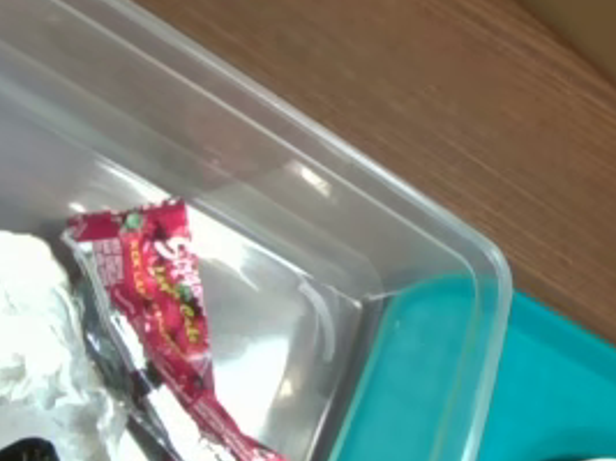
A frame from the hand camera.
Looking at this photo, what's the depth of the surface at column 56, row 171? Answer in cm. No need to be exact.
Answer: 33cm
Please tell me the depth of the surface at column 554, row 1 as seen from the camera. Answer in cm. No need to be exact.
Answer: 46cm
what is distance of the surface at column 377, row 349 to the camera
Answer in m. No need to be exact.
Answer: 0.36m
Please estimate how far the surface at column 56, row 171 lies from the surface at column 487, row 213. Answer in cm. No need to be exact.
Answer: 23cm
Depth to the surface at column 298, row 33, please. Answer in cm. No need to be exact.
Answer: 40cm
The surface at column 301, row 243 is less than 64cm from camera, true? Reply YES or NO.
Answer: YES
